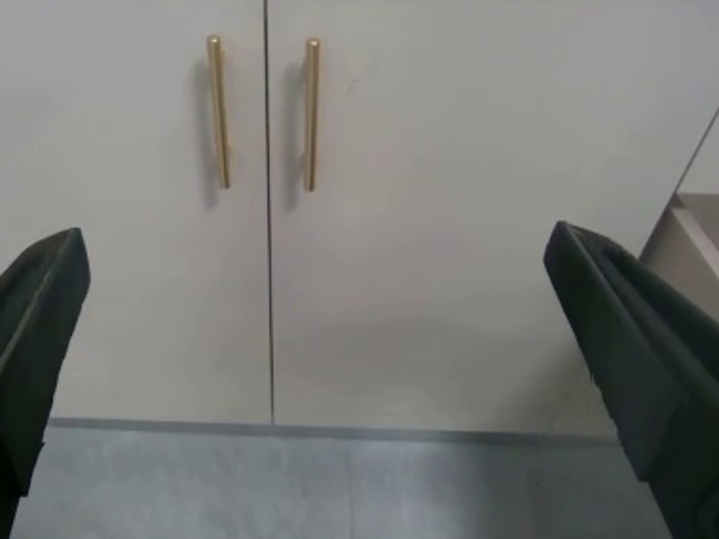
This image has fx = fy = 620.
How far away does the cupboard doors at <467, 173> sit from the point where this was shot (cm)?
56.8 cm
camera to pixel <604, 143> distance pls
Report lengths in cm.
55.6 cm
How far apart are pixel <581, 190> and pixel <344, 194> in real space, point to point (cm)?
21.2 cm
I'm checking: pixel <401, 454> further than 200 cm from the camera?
no
